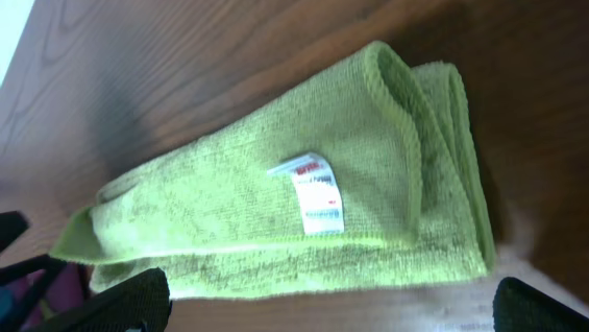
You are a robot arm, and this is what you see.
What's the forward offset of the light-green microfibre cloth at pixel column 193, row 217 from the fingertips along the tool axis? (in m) 0.082 meters
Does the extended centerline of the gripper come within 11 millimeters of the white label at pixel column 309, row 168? no
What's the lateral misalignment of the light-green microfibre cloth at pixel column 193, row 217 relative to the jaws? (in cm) 7.4 centimeters left
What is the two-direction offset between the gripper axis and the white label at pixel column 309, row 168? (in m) 0.008 meters left and 0.021 meters up
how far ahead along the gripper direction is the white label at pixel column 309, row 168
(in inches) 1.8 inches
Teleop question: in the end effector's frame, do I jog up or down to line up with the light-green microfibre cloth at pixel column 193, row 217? down
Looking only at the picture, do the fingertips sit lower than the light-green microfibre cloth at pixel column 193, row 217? yes
